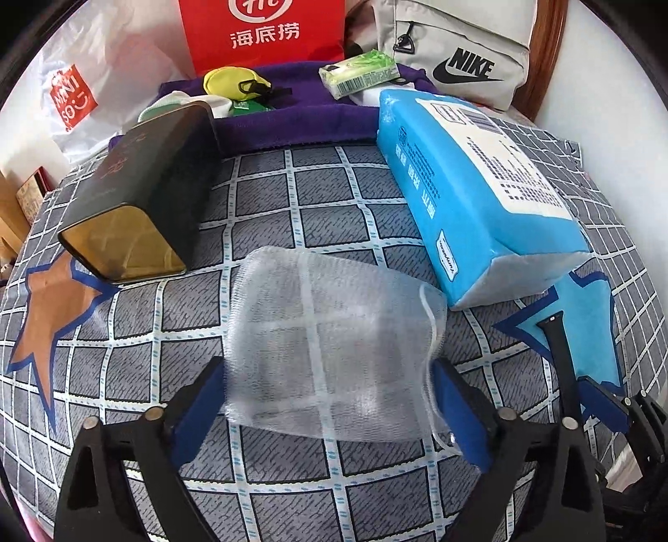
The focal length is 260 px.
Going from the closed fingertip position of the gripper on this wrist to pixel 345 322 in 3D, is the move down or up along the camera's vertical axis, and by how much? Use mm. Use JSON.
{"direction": "up", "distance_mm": 19}

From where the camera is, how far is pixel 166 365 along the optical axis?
0.352ft

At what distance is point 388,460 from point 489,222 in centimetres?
10.7

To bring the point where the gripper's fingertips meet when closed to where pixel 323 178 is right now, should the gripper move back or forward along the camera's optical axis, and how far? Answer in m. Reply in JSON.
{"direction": "forward", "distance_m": 0.040}

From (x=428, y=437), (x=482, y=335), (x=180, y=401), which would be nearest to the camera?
(x=180, y=401)

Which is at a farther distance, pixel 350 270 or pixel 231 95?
pixel 231 95

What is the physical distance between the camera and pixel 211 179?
16.3cm

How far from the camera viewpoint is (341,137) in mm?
182

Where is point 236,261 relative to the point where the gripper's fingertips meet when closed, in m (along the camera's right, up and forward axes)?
(-0.053, 0.051, 0.007)

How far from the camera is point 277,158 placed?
0.596 ft

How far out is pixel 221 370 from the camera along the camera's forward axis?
0.334 ft

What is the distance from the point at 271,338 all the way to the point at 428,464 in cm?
9.4

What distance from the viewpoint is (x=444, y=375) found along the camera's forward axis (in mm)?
93

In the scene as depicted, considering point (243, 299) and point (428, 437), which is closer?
point (428, 437)

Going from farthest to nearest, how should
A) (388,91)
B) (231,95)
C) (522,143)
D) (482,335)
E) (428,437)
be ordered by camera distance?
1. (522,143)
2. (231,95)
3. (388,91)
4. (482,335)
5. (428,437)

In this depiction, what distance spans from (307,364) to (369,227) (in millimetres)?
86

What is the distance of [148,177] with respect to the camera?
90 mm

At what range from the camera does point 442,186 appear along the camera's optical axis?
0.105 m

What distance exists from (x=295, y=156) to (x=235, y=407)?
178 mm

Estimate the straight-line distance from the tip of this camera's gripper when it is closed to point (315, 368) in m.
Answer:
0.021

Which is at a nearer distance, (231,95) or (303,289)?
(303,289)

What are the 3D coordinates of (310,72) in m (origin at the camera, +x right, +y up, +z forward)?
(-0.028, 0.305, 0.263)

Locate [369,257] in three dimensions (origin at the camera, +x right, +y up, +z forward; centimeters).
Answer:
(2.2, 1.8, 13.9)

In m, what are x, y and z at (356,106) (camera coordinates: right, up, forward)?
(0.021, 0.145, 0.164)

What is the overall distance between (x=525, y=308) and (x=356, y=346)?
10.9cm

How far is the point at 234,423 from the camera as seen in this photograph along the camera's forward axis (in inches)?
3.85

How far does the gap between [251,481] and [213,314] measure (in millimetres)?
84
